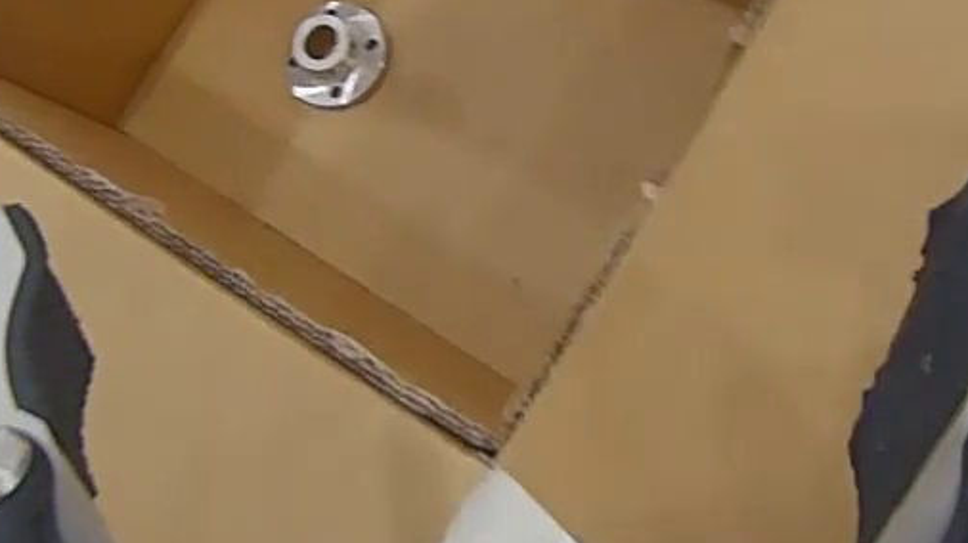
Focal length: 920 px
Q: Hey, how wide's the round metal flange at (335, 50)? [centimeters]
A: 4.7 centimeters
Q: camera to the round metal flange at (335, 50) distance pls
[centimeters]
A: 44.8 centimeters
